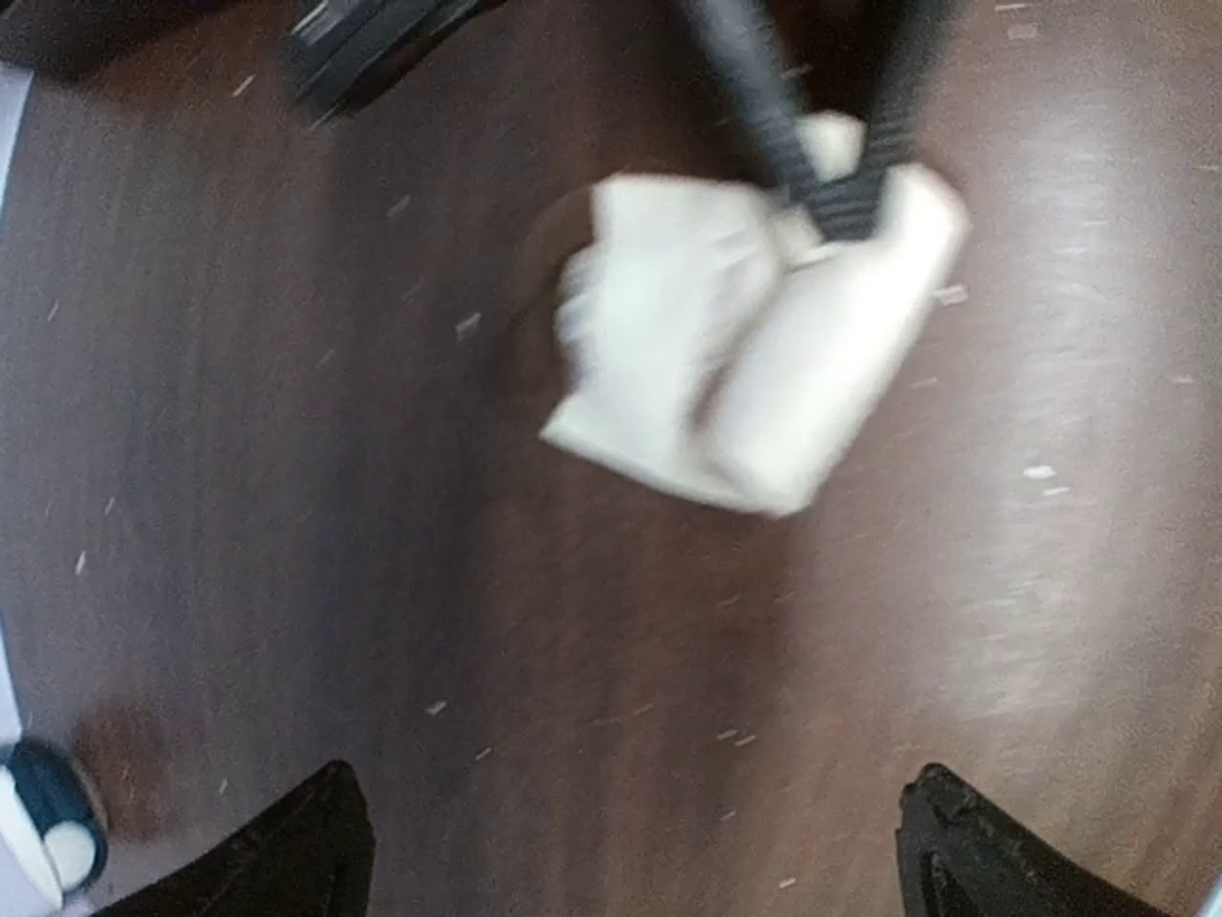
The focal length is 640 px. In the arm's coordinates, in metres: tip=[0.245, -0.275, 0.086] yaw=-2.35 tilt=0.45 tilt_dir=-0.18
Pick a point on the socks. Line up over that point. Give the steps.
Socks: pixel (755, 344)
Going straight down, the gripper lands at: (711, 656)
Gap right in the picture ~ 0.012 m
Gap up in the picture ~ 0.079 m
Picture right, in the arm's axes = (cos(yaw), sin(yaw)) = (cos(-2.35), sin(-2.35)) = (-0.703, -0.711)
Picture up, in the arm's axes = (-sin(yaw), cos(yaw)) = (0.711, -0.703)
Move = gap right * picture right + gap up * picture up = 0.012 * (-0.703, -0.711) + 0.079 * (0.711, -0.703) = (0.048, -0.064) m
Goal = tip + move = (0.245, -0.275) + (0.048, -0.064) = (0.293, -0.339) m
Length of the move = sqrt(0.048**2 + (-0.064)**2) = 0.080 m
Lined up to begin with (within 0.02 m)? 0.080 >= 0.02, so no
